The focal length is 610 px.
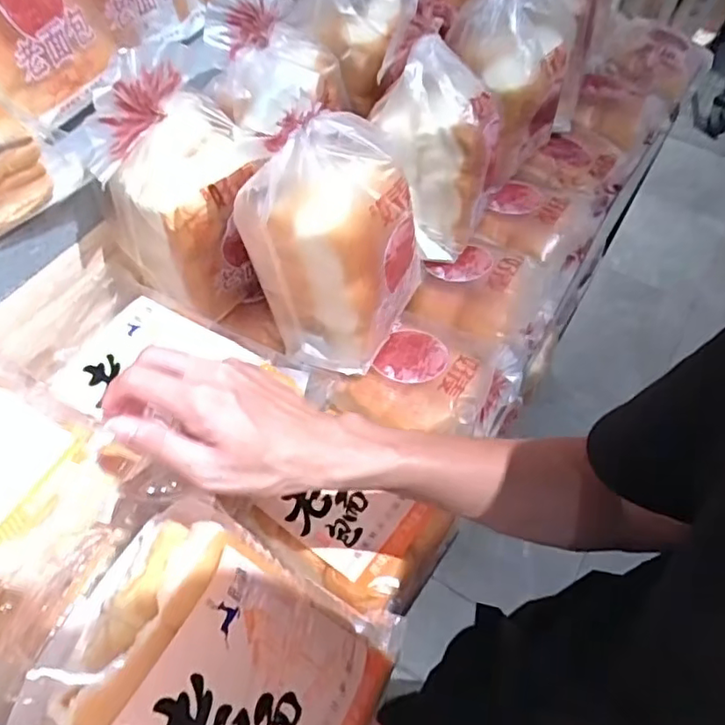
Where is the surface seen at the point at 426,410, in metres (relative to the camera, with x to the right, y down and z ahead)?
(0.060, 0.045, 0.573)

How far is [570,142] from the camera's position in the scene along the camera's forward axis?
0.858 metres

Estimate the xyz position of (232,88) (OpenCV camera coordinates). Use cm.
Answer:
(-12.0, -25.2, 56.1)

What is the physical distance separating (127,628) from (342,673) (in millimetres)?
133

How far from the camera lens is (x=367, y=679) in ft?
1.249

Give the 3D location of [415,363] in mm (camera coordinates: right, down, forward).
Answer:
(52, 1, 595)

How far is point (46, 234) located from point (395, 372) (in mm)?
340

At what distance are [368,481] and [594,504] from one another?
159 mm

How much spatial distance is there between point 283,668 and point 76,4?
0.561m

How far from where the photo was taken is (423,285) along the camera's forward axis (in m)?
0.668

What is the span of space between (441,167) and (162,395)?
1.247 feet

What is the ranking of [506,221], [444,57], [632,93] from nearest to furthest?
1. [444,57]
2. [506,221]
3. [632,93]

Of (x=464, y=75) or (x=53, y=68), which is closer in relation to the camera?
(x=53, y=68)

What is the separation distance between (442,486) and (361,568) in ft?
0.506

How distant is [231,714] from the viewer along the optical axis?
32.1 centimetres

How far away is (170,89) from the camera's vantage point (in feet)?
1.649

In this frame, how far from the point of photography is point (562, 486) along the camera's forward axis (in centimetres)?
41.5

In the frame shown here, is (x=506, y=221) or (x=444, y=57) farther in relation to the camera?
(x=506, y=221)

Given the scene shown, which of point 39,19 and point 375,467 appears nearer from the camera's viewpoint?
point 375,467

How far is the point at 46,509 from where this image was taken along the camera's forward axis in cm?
36.4

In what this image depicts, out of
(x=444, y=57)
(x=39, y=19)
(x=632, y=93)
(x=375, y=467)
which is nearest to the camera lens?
(x=375, y=467)

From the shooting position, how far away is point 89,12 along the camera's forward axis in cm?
55.2

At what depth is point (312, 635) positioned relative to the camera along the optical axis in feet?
1.194
